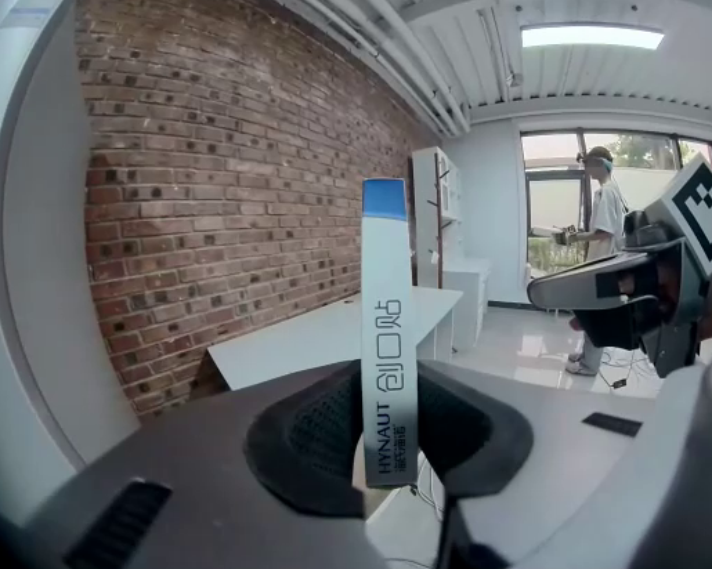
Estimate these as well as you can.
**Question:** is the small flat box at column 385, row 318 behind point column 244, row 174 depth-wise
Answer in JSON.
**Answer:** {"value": false}

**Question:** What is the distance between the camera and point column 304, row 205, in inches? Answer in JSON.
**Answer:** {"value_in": 40}

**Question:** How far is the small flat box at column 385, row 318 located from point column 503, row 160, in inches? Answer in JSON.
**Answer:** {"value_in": 128}

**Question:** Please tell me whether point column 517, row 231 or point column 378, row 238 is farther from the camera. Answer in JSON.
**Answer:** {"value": "point column 517, row 231"}

